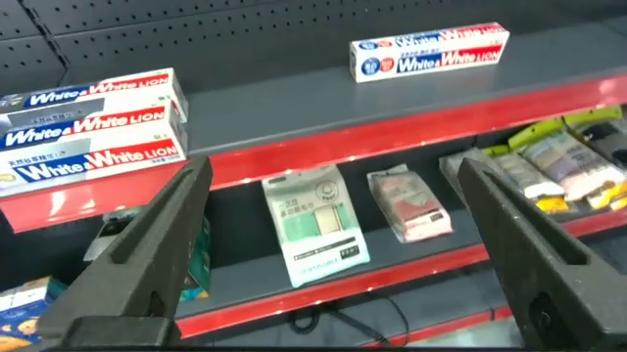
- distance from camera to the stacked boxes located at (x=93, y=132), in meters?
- 0.296 meters
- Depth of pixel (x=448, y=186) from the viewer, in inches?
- 31.5 inches
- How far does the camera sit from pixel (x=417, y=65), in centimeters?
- 40.3 centimeters
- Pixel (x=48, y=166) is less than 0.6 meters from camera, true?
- yes
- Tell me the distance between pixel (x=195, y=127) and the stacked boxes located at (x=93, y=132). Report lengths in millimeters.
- 103 millimeters
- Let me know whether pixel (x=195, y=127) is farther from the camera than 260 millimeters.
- yes
